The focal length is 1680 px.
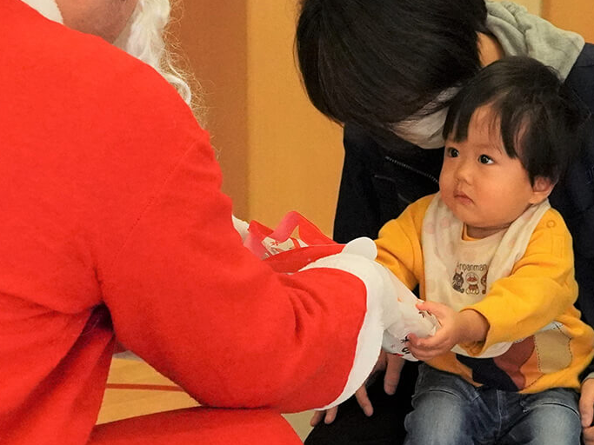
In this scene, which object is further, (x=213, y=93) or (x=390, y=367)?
(x=213, y=93)

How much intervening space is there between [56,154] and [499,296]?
80cm

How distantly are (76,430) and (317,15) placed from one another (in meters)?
0.66

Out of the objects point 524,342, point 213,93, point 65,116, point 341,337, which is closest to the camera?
point 65,116

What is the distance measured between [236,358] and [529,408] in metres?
0.71

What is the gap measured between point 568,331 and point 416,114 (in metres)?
0.37

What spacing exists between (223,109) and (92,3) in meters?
1.66

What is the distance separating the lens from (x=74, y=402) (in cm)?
153

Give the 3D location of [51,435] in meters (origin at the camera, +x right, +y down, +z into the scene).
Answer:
(-0.22, 0.19, 1.49)

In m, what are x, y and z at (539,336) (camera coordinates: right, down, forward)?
(0.31, 0.15, 2.16)

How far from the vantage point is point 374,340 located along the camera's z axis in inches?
68.5

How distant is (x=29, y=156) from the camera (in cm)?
138

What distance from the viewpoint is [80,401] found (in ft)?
5.07

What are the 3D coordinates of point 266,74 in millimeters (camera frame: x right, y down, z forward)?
(-56, -275, 3114)

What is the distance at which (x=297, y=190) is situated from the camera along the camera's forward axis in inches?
126

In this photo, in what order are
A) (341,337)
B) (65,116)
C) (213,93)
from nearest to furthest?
(65,116) < (341,337) < (213,93)

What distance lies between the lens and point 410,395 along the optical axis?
233cm

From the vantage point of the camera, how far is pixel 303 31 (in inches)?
79.2

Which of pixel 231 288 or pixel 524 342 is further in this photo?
pixel 524 342

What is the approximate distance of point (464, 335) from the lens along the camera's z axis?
202 cm

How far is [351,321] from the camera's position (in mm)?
1697

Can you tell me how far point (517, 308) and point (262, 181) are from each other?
1.23m

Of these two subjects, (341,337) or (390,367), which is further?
(390,367)
